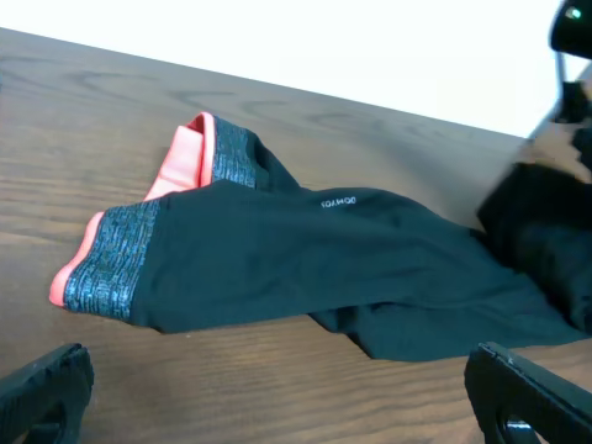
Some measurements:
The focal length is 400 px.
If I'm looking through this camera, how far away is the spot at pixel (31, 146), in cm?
about 32.5 cm
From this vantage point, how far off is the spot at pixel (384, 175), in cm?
about 53.9 cm
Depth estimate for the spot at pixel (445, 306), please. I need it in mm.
about 350 mm
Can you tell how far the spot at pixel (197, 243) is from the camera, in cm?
about 26.0 cm
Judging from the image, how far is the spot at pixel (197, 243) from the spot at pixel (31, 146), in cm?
about 18.7 cm
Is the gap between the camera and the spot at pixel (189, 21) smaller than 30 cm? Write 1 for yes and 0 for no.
0
